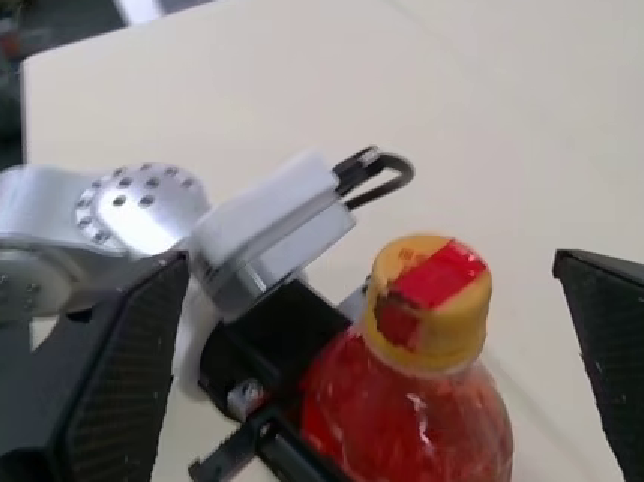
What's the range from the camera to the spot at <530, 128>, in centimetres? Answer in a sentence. In this image, the depth of the spot at <530, 128> is roughly 43.8 centimetres.
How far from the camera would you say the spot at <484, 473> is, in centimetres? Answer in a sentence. The spot at <484, 473> is at a depth of 16.9 centimetres.
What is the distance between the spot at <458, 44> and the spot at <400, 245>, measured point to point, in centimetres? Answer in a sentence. Going straight from the spot at <458, 44> to the spot at <400, 245> covers 44.2 centimetres.
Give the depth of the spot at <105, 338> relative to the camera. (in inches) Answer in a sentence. In this image, the depth of the spot at <105, 338> is roughly 2.8 inches.
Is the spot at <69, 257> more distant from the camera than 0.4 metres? no
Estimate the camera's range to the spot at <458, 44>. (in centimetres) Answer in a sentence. From the lens, the spot at <458, 44> is about 53.6 centimetres away.
